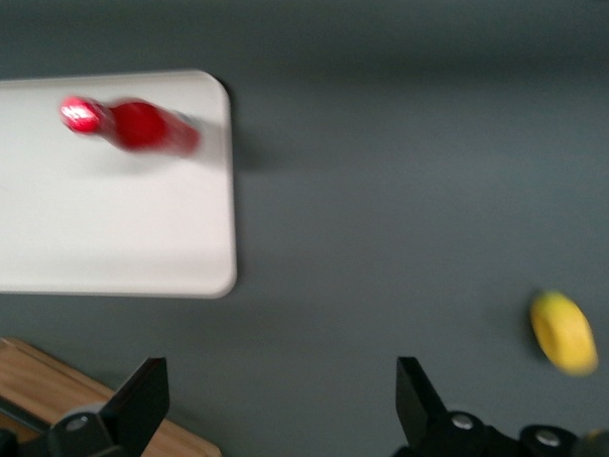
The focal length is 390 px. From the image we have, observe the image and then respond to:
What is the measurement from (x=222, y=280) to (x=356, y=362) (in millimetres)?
197

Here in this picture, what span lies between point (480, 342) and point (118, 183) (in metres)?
0.48

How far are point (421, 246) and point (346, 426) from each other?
0.829 ft

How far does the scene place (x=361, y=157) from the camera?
0.45 metres

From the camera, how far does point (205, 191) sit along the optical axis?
47.0 cm

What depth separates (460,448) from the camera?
0.279 feet

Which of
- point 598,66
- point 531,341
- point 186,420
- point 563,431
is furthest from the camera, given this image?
point 186,420

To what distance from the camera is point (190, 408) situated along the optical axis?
0.51 m

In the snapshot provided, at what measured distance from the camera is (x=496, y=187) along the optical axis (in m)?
0.45

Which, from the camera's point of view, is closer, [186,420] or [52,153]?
[52,153]

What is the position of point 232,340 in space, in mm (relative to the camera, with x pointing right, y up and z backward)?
(-92, -143, -494)

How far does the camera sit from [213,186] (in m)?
0.47

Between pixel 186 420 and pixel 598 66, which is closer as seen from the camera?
pixel 598 66

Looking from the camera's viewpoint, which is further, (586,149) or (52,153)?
(52,153)

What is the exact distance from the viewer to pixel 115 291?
1.627 feet

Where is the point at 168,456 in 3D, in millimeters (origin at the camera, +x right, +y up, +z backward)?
(-161, -271, -455)

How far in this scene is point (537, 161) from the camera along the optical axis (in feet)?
1.44

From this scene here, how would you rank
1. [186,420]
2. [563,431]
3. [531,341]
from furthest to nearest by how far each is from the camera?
[186,420] > [531,341] > [563,431]

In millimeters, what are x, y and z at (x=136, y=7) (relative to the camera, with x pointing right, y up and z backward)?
(-194, 256, -446)

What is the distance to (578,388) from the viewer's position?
1.549 ft

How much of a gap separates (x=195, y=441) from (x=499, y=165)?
0.50 m

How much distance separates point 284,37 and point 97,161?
10.67 inches

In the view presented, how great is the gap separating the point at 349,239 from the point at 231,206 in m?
0.15
